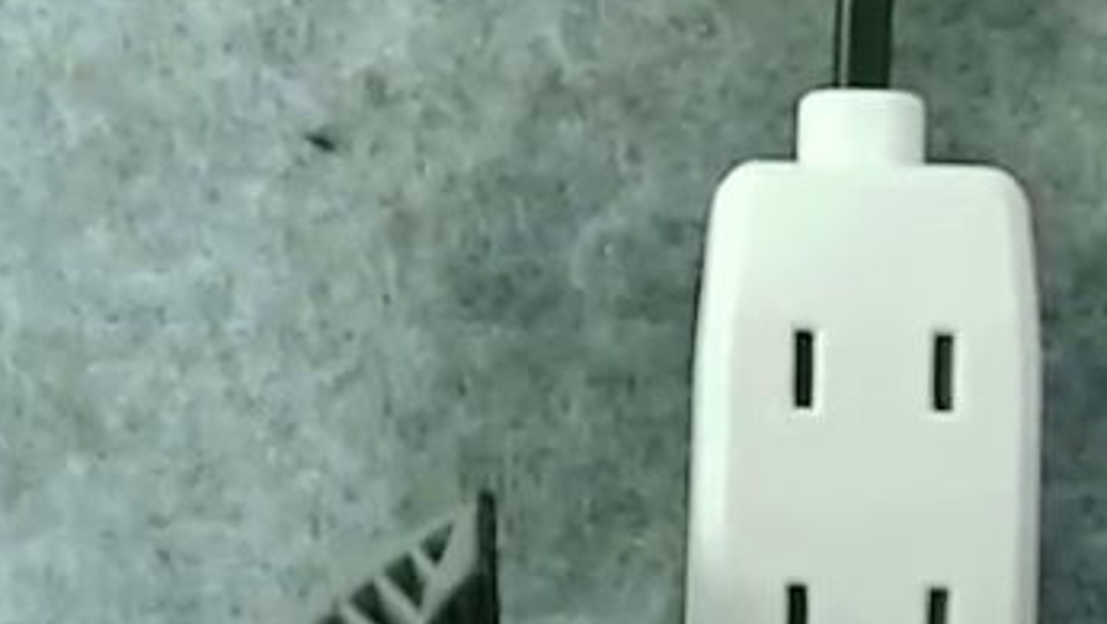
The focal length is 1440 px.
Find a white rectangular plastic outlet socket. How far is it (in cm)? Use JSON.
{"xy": [865, 440], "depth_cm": 11.7}
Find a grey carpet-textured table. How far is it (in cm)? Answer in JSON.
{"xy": [49, 8], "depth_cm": 14.7}
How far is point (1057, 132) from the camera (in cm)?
14.4
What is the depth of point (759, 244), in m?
0.122
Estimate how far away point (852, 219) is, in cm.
12.1
